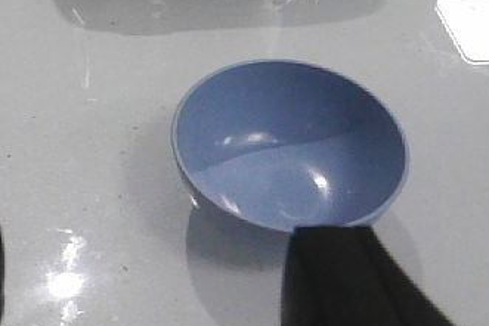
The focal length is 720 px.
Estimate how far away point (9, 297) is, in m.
0.41
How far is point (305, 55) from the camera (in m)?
0.55
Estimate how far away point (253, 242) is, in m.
0.41
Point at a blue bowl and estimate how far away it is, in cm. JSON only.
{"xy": [287, 148], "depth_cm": 47.3}
